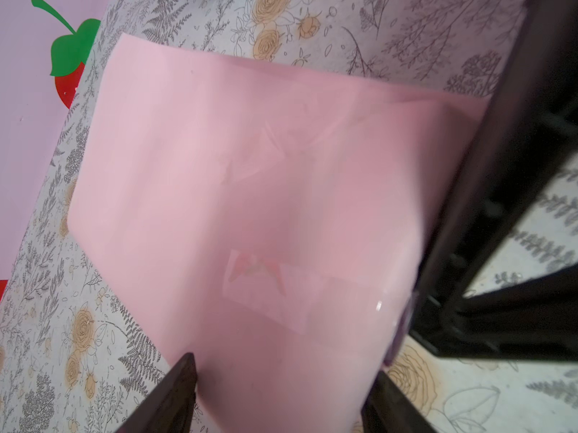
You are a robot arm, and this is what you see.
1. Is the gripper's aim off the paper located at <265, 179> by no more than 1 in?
No.
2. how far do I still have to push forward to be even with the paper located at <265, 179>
Estimated 2.9 cm.
